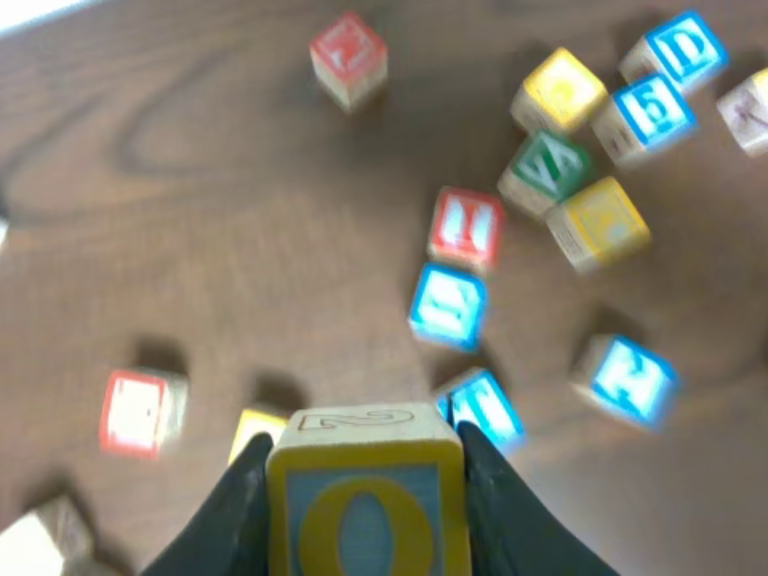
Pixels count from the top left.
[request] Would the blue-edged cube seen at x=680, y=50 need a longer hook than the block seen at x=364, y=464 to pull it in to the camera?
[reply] Yes.
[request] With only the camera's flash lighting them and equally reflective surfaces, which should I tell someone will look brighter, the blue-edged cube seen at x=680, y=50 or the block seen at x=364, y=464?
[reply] The block.
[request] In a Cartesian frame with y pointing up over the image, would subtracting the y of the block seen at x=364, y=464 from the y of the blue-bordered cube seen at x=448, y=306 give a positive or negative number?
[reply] Positive.
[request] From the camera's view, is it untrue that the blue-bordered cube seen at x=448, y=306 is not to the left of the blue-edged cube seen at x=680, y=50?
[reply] Yes.
